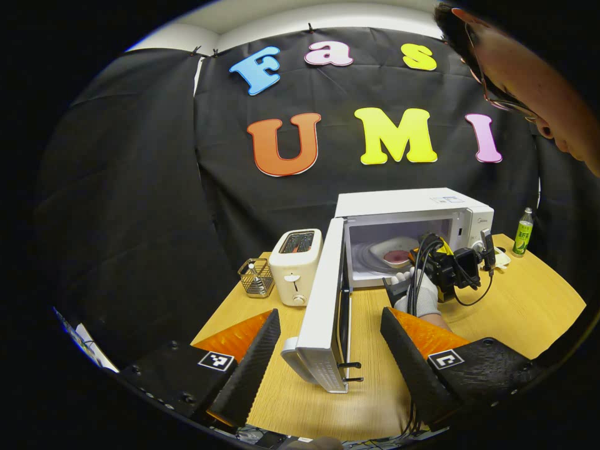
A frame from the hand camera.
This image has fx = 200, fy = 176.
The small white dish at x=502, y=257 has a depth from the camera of 398 millimeters.
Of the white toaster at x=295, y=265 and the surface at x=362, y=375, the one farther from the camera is the white toaster at x=295, y=265.
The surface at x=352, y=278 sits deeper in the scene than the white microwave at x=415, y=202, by 71 millimeters.
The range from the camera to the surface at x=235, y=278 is 927 millimeters.
